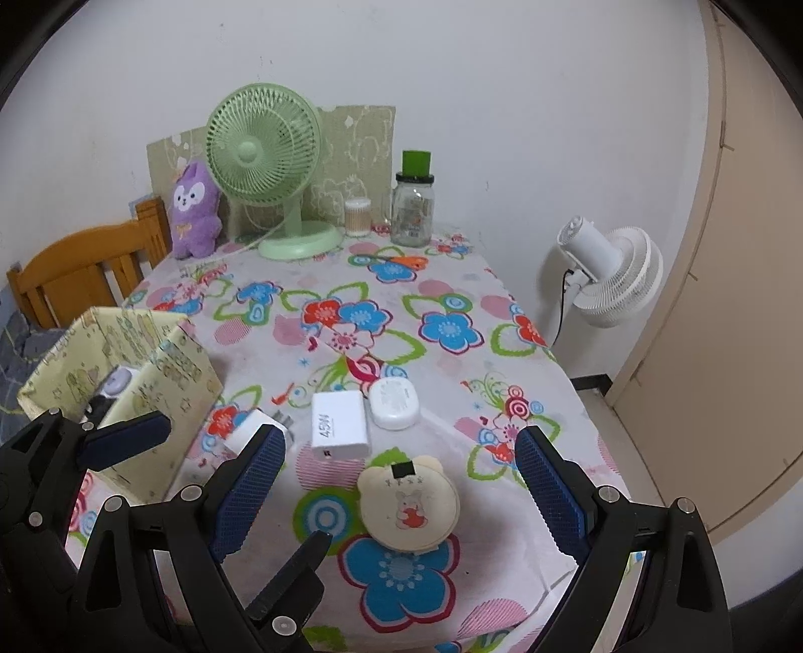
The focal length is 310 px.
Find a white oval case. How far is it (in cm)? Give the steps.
Location: (395, 403)
Edge pixels: (369, 406), (418, 400)
Span in pixels = √((418 - 369)² + (406 - 400)²) = 49 px
True span ≈ 4.3 cm
Depth = focal length · true span / span in pixels = 310 · 4.3 / 49 = 27.2 cm
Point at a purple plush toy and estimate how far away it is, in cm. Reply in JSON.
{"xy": [193, 209], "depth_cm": 48.9}
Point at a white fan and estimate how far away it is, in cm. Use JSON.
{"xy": [610, 269], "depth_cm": 59.0}
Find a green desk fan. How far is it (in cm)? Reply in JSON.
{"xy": [271, 166], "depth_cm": 38.2}
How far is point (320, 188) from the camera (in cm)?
60.9
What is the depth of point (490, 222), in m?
0.704
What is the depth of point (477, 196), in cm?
65.7
